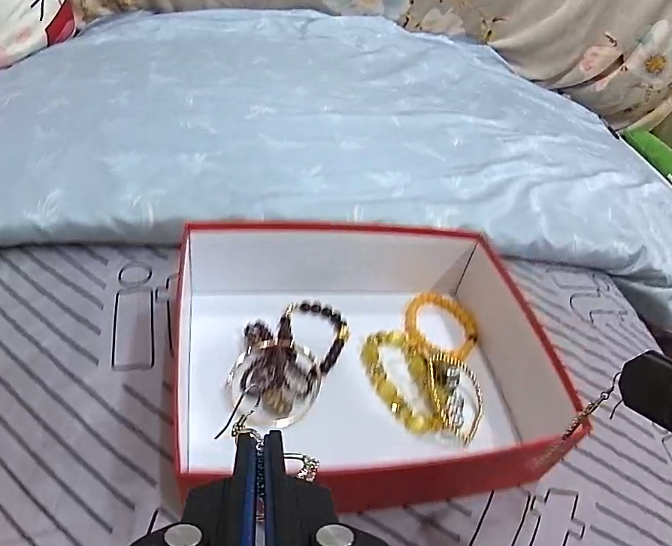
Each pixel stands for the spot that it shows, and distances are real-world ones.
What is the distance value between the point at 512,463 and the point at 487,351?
0.127 metres

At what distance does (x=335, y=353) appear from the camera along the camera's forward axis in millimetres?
315

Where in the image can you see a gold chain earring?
(585, 416)

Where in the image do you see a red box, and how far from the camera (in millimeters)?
(372,484), 204 millimeters

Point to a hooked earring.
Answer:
[239,427]

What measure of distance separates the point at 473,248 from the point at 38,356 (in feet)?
1.112

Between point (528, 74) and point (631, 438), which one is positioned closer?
point (631, 438)

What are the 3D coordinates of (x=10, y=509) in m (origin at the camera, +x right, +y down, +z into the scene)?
(-0.175, 0.128, 0.181)

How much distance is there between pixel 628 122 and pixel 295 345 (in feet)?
4.177

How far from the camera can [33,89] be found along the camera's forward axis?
53.0 cm

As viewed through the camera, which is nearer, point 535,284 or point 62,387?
point 62,387

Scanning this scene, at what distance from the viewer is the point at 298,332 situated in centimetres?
32.8

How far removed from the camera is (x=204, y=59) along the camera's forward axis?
0.690 m

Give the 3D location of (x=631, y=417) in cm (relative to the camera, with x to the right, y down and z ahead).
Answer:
(26.0, 11.1, 32.5)

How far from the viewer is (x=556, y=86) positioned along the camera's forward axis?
1.108 metres

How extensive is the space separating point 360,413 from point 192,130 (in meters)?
0.352

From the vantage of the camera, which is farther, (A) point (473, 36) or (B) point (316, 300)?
(A) point (473, 36)

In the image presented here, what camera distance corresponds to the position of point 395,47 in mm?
934

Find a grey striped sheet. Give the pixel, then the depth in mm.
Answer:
(18, 453), 208 mm

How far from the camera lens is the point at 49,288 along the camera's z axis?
31.2 centimetres

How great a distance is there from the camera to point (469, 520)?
0.241 meters

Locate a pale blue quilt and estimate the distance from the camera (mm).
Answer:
(296, 138), 496 mm
